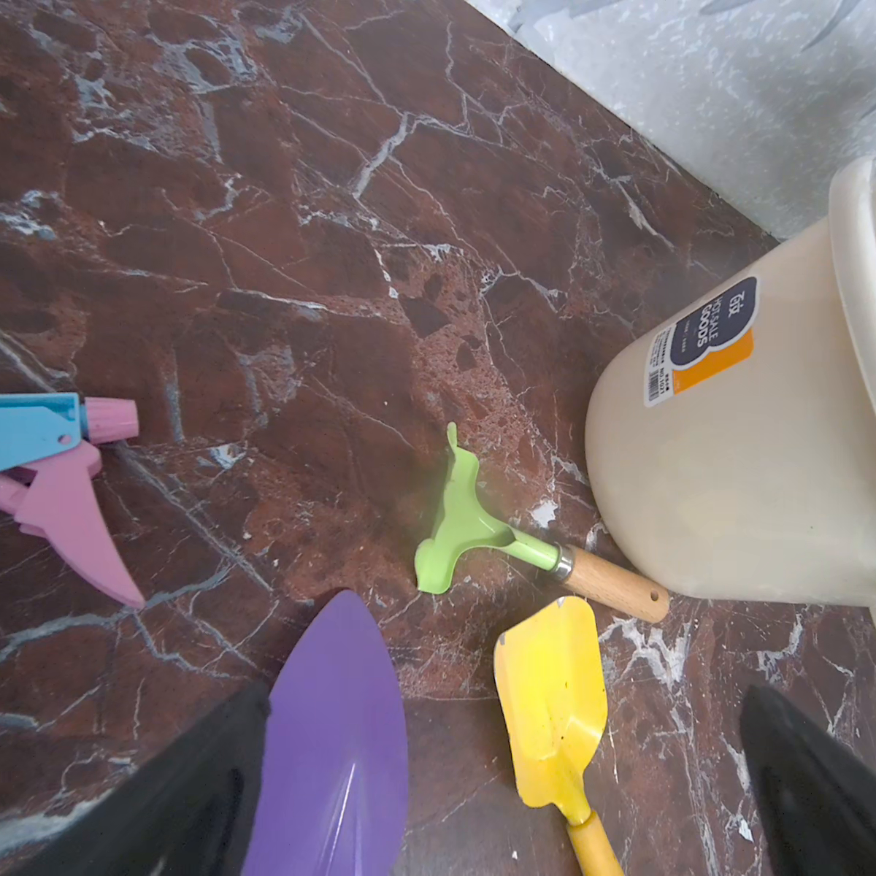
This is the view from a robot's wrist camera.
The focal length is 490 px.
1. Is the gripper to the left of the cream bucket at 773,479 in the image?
Yes.
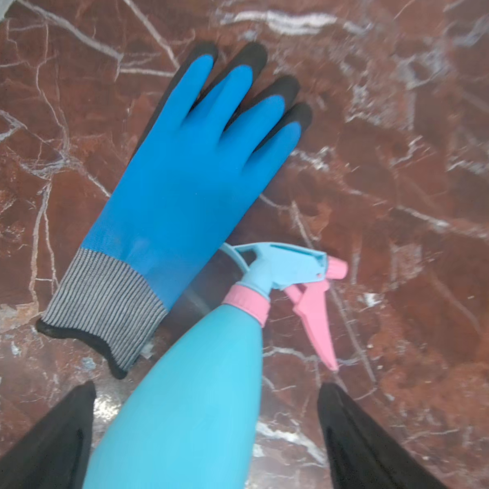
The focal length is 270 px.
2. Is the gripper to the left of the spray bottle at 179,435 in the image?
No.
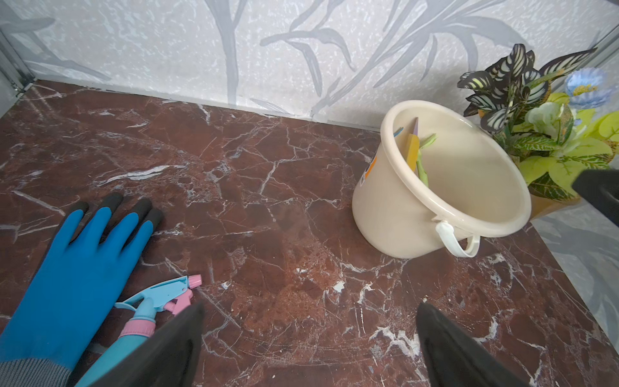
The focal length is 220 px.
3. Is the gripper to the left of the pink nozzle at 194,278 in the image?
No.
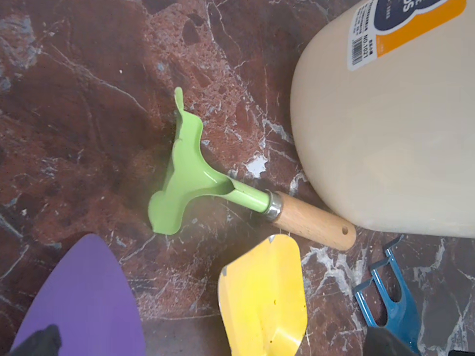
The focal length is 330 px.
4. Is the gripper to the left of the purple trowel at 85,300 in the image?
No.
